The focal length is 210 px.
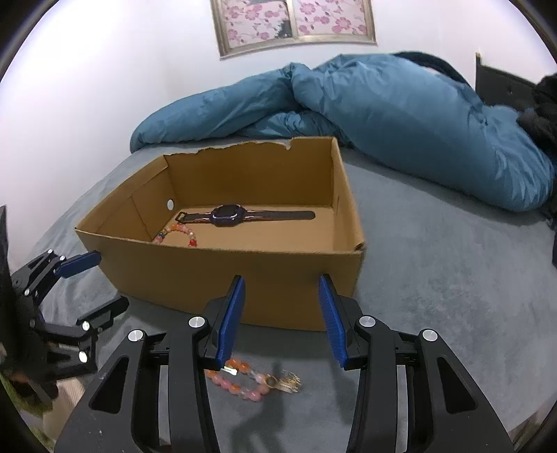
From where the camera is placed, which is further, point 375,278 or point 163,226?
point 163,226

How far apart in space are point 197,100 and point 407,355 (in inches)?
33.68

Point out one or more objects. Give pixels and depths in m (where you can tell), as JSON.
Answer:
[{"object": "open cardboard box", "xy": [244, 275]}, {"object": "gold charm", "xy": [288, 383], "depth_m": 0.146}, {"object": "grey bedsheet", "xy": [435, 279], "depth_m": 0.209}, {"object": "purple smartwatch", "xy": [230, 215], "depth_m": 0.313}, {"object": "crumpled blue duvet", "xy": [400, 118], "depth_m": 0.300}, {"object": "beaded bracelet", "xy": [178, 234]}]

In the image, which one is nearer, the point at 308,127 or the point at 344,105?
the point at 344,105

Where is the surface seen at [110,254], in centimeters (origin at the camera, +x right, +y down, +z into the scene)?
(-17.8, 2.6, 16.4)

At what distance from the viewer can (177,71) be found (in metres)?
1.511

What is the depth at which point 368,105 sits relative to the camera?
13.05 inches

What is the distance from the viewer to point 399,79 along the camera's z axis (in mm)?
281

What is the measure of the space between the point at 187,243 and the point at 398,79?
46.2 centimetres

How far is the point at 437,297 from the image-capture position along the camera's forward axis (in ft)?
0.623

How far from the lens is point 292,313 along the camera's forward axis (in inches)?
6.27

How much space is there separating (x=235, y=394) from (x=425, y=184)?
1.521 ft

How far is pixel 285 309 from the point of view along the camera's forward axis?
0.514 feet

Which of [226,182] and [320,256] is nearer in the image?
[320,256]

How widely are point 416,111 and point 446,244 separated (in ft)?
0.734

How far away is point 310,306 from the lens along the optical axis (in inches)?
5.88

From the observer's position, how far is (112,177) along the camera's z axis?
0.597 metres

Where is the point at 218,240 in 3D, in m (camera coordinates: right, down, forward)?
(-0.093, 0.016, 0.293)
